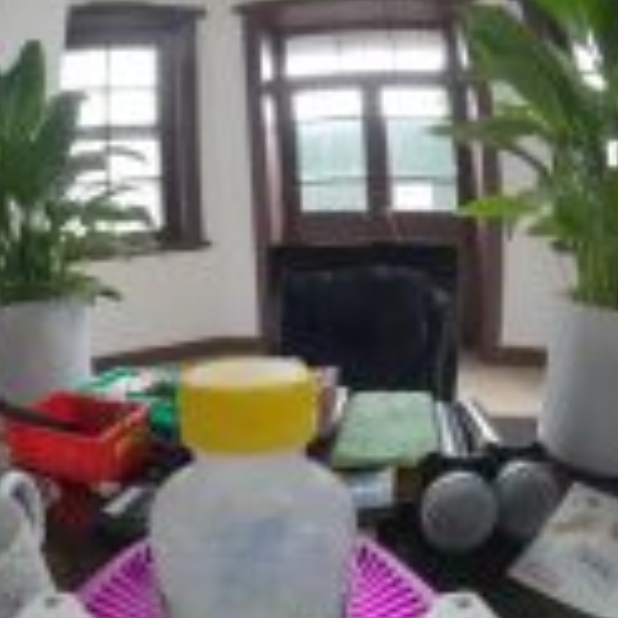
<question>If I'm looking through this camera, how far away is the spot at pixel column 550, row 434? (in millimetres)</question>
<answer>Approximately 389 mm.</answer>
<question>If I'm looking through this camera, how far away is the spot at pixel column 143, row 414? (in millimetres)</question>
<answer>Approximately 392 mm.</answer>
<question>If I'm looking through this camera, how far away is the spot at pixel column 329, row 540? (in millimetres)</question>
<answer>Approximately 101 mm.</answer>
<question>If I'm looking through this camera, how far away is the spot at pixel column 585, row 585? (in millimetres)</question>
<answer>Approximately 199 mm.</answer>
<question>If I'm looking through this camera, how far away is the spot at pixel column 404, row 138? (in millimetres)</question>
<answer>Approximately 3115 mm.</answer>
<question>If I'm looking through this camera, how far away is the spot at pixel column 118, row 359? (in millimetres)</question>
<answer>Approximately 2955 mm.</answer>
